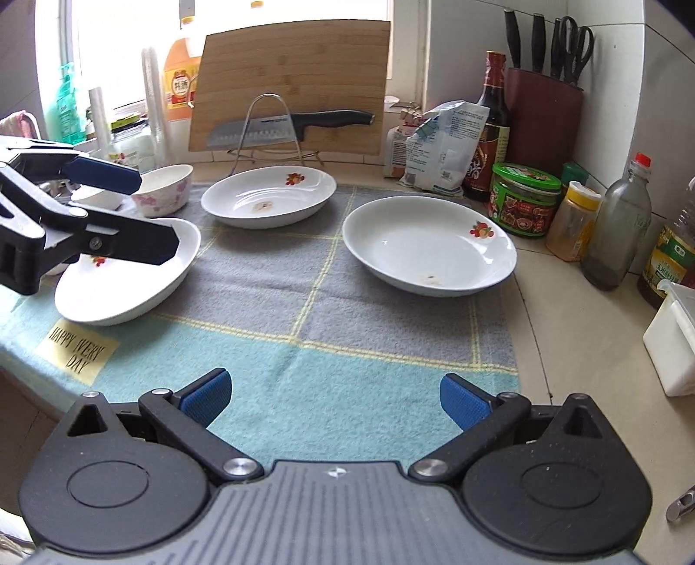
Do you think the surface at <110, 120> or the surface at <110, 426> is closer to the camera? Answer: The surface at <110, 426> is the nearer one.
Could you estimate how far the surface at <289, 302> is from the camera? Answer: Approximately 11.3 in.
How far does the surface at <113, 271> lie from the point of view of this shot? Answer: The surface at <113, 271> sits about 12.5 in away.
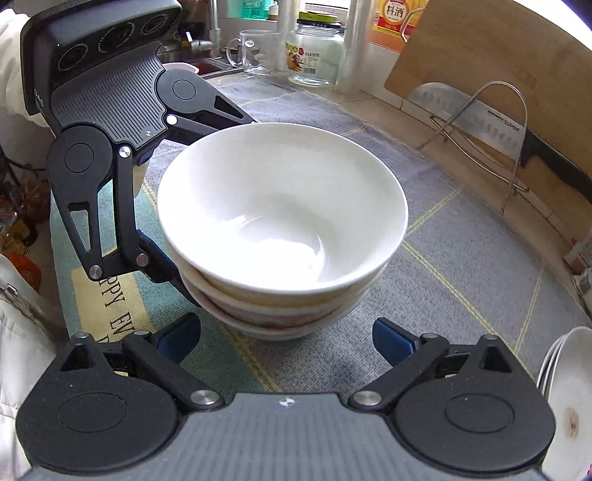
Do you think the surface at <203, 411> or the surface at <224, 360> is closer to the camera? Answer: The surface at <203, 411> is the nearer one.
Could you estimate how far the surface at <395, 338> is from the camera? Answer: Approximately 4.3 in.
How far does the surface at <434, 236> lie from the point of view of this shot? Answer: The surface at <434, 236> sits about 9.0 in away.
